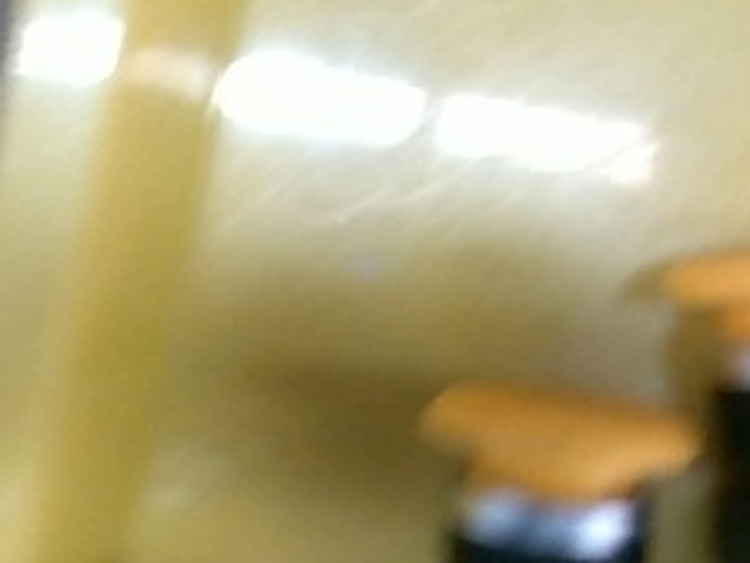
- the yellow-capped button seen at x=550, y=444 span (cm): 3.8
